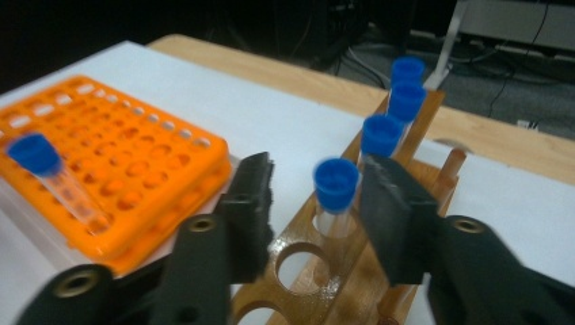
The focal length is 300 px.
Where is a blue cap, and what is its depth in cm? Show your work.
Position in the image: (336, 174)
Edges: (336, 159), (336, 211)
Size in the image = 211 − 159 = 52 px
Physical size ≈ 1.6 cm
Distance from the camera = focal length × physical size / size in the image = 300 × 1.6 / 52 = 9.2 cm
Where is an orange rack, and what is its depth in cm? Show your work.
Position in the image: (148, 164)
Edges: (42, 215), (153, 108)
Size in the image = √((153 − 42)² + (215 − 108)²) = 154 px
Physical size ≈ 12.4 cm
Distance from the camera = focal length × physical size / size in the image = 300 × 12.4 / 154 = 24.2 cm
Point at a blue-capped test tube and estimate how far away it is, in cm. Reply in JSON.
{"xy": [33, 152], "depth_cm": 13.7}
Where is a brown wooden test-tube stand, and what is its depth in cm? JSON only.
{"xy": [350, 301], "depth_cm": 18.1}
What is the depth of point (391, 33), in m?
1.607
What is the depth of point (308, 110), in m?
0.349
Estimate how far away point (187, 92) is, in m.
0.394
